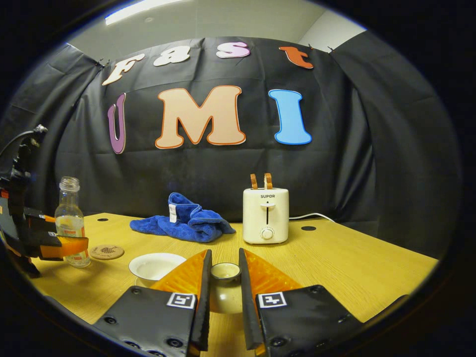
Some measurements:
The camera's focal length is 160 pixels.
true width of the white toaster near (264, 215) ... 12.2 centimetres.
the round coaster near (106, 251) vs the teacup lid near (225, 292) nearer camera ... The teacup lid.
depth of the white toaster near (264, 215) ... 38.8 centimetres.
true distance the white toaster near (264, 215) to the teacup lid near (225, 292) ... 31.4 centimetres.
